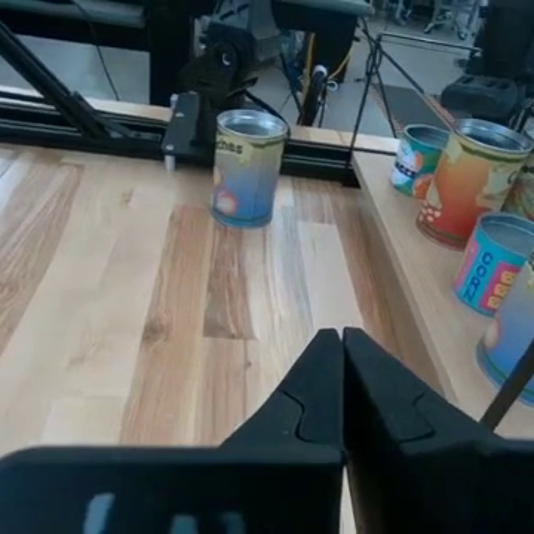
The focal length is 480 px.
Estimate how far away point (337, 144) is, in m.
0.65
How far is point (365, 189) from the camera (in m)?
0.53
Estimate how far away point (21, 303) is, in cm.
36.4
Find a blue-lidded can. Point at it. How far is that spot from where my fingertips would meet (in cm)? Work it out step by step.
Where the fingertips would meet: at (333, 353), depth ≈ 10.9 cm
Blue-lidded can: at (505, 236), depth ≈ 36.4 cm
Ahead = object depth - fingertip depth = 36.4 - 10.9 = 25.5 cm
Right of the fingertips ≈ 15.5 cm
Down from the fingertips ≈ -4.5 cm
Distance = √(ahead² + right² + down²) = √(25.5² + 15.5² + (-4.5)²) = 30.2 cm
